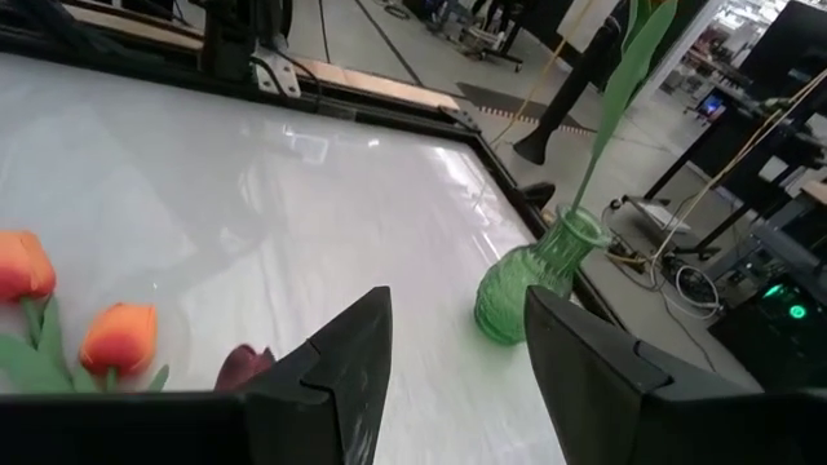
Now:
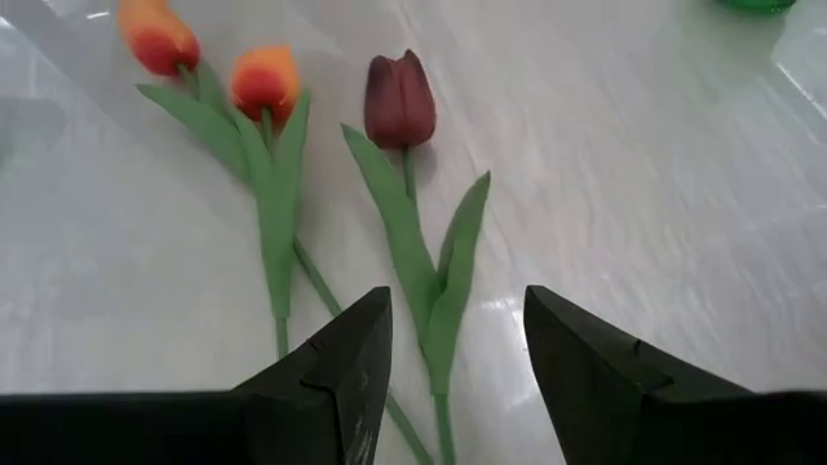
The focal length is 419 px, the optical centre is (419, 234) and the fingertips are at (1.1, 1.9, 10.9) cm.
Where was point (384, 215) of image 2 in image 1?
out of view
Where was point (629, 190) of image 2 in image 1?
out of view
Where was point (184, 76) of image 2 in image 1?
[21, 309]
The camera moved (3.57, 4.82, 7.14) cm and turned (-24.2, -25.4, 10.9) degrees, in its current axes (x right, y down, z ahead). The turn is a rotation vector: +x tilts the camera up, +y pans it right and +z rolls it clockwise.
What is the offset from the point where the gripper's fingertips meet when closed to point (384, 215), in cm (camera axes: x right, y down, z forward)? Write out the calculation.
In image 1: out of view, so can't triangulate
Depth ≈ 20.1 cm
Right of the camera = (x - centre x) * depth / focal length = (384 - 419) * 20.1 / 419 = -1.7 cm
Down from the camera = (y - centre y) * depth / focal length = (215 - 234) * 20.1 / 419 = -0.9 cm
Offset = (right, down, depth) - fingertips = (-1.7, -0.9, 20.1) - (1.1, 1.9, 10.9) = (-2.8, -2.8, 9.2) cm
Is that point where the fingertips would close? no
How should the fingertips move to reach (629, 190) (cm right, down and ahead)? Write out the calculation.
In image 1: out of view, so can't triangulate
Depth ≈ 20.5 cm
Right of the camera = (x - centre x) * depth / focal length = (629 - 419) * 20.5 / 419 = 10.3 cm
Down from the camera = (y - centre y) * depth / focal length = (190 - 234) * 20.5 / 419 = -2.2 cm
Offset = (right, down, depth) - fingertips = (10.3, -2.2, 20.5) - (1.1, 1.9, 10.9) = (9.2, -4.1, 9.6) cm
Is that point where the fingertips would close? no
